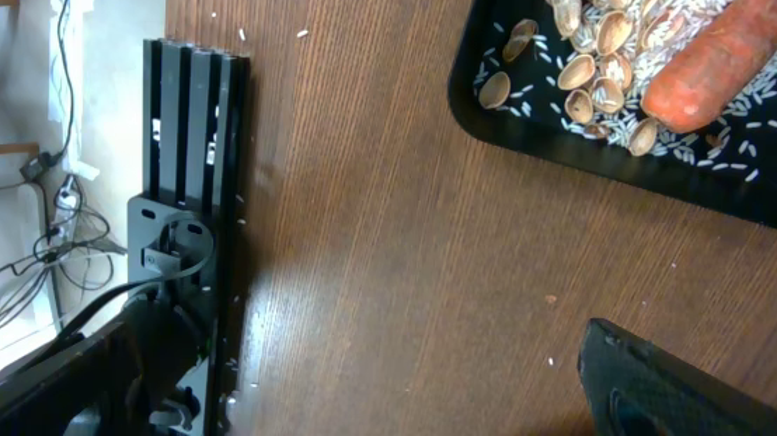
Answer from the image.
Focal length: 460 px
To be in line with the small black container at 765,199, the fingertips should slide twenty centimetres to the right.
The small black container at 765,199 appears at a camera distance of twenty-two centimetres.
